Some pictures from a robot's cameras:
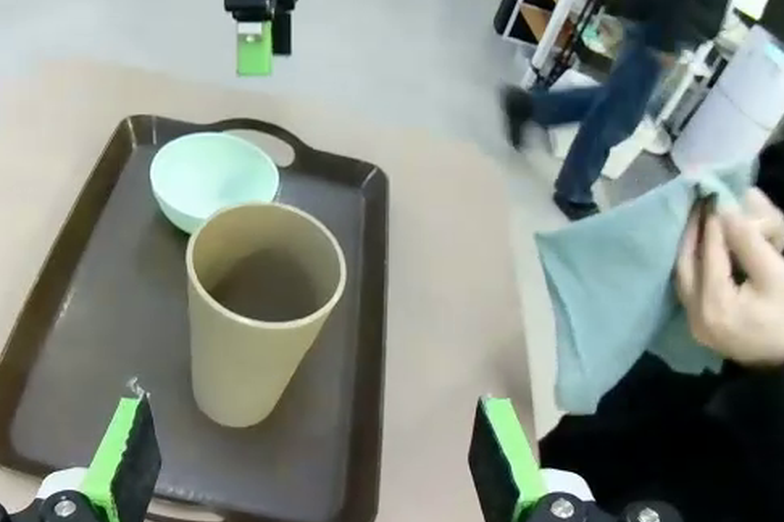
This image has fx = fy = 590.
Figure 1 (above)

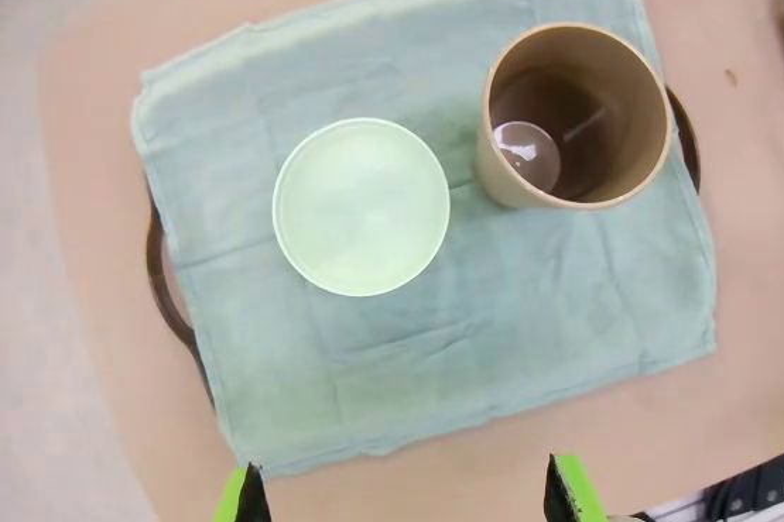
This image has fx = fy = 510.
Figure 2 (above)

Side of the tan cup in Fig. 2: right.
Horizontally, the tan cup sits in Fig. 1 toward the left.
